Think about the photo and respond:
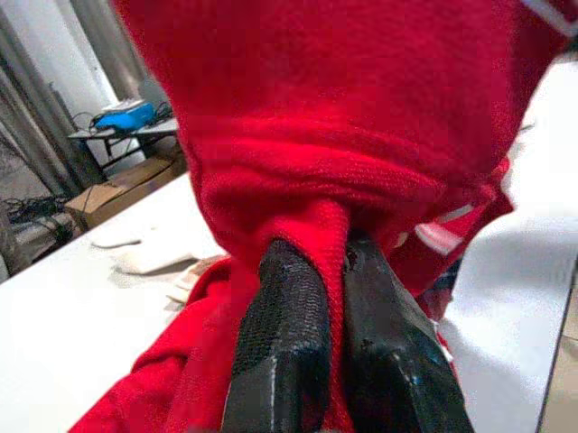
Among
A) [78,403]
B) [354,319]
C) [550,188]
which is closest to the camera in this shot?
[354,319]

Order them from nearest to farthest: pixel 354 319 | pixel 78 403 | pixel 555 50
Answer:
pixel 354 319 → pixel 555 50 → pixel 78 403

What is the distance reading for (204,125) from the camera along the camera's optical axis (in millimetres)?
97

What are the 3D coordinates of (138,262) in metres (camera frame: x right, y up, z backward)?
(-0.196, -0.058, -0.467)

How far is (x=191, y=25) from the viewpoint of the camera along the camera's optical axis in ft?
0.272

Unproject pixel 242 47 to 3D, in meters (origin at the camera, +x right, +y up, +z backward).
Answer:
(-0.011, 0.039, -0.082)

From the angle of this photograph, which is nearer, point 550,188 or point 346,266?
point 346,266

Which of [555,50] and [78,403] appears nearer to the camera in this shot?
[555,50]

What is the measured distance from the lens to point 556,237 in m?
0.332

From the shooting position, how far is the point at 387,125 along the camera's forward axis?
0.077m

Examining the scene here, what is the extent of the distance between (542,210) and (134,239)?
1.738 ft

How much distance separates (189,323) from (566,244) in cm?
33.7

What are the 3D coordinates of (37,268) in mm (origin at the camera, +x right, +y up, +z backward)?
(-415, -82, -592)

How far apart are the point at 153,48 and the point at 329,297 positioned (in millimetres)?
77

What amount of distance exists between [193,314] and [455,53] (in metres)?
0.281

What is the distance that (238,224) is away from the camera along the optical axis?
9.7cm

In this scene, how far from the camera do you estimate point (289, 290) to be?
0.064m

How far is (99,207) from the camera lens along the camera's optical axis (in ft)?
3.913

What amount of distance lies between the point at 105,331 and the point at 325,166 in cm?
40.3

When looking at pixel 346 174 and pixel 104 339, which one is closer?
pixel 346 174

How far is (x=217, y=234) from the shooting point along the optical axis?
0.111 m

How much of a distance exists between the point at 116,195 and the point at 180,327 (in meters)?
1.087

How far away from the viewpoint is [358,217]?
0.268ft
